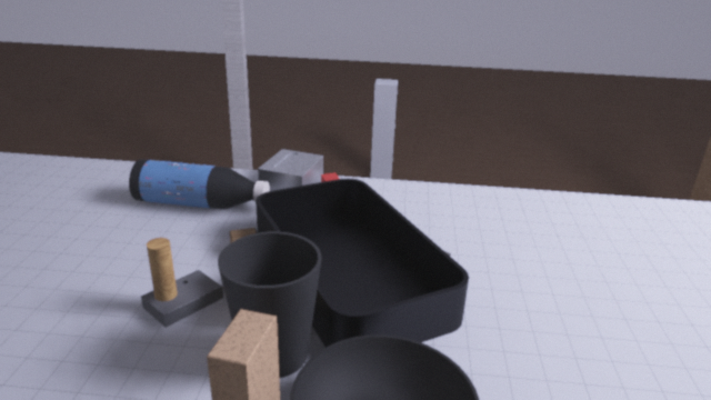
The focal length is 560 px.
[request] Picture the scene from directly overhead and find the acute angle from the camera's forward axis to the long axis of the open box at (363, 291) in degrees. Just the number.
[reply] 27
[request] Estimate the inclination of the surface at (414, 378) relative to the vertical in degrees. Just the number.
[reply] 48
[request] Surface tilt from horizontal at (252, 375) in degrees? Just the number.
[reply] 90
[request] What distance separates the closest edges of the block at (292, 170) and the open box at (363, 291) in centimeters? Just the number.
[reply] 5.1
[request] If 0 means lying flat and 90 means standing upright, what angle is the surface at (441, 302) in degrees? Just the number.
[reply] 90
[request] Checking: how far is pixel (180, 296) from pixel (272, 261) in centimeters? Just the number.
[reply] 12.5
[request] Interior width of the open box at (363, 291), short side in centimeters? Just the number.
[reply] 14.2
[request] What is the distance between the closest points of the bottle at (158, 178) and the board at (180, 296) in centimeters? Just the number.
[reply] 15.0
